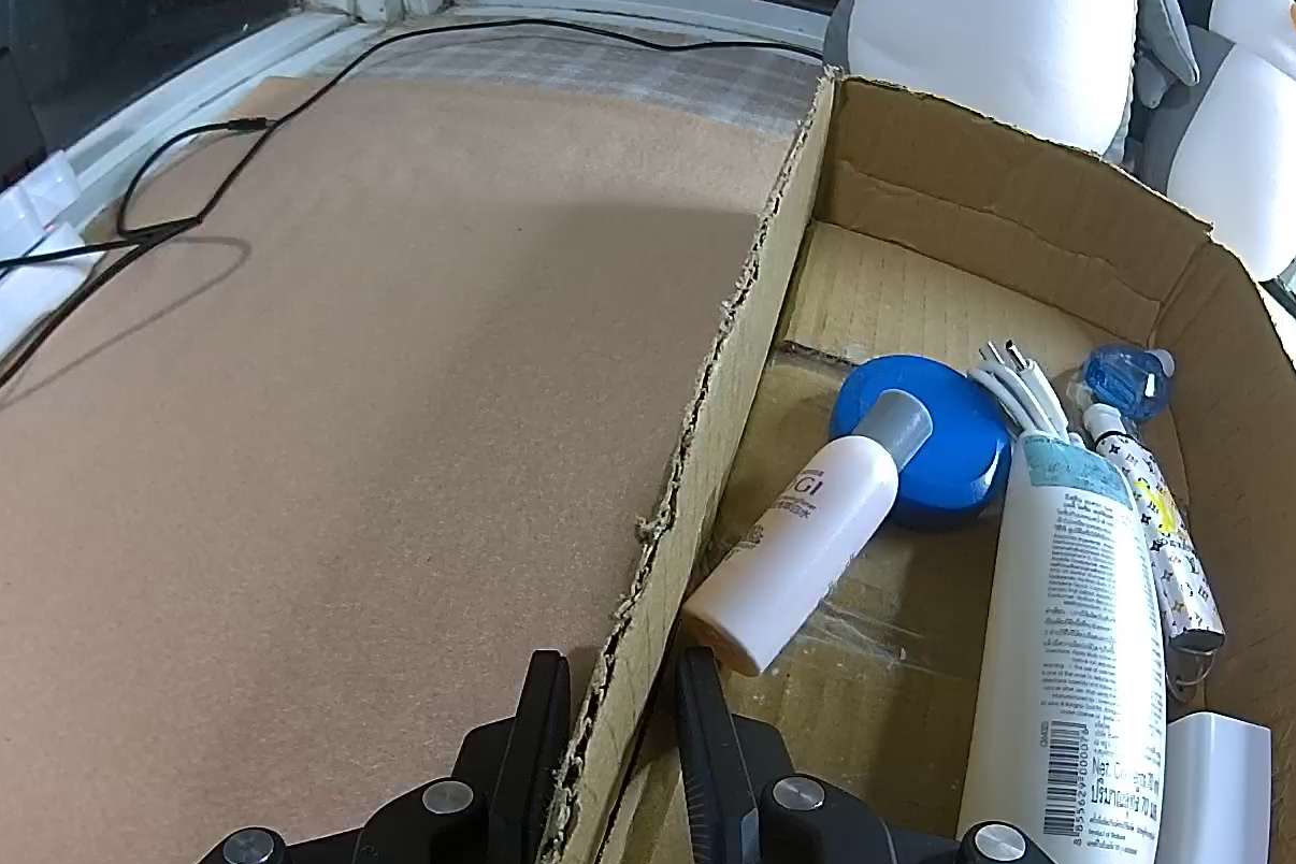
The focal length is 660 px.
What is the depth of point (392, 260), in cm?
21.3
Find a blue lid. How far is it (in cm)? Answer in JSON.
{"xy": [946, 452], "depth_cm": 15.0}
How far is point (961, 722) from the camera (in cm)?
12.7
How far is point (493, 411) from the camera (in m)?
0.176
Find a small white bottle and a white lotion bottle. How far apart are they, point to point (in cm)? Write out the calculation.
Small white bottle: pixel (797, 560), depth: about 12.2 cm
White lotion bottle: pixel (1077, 645), depth: about 10.6 cm
Offset in the image plane: about 5.9 cm
Depth offset = 12.2 - 10.6 = 1.6 cm
Straight-line distance = sqrt(offset in the image plane^2 + depth offset^2) = sqrt(5.9^2 + 1.6^2) = 6.1 cm
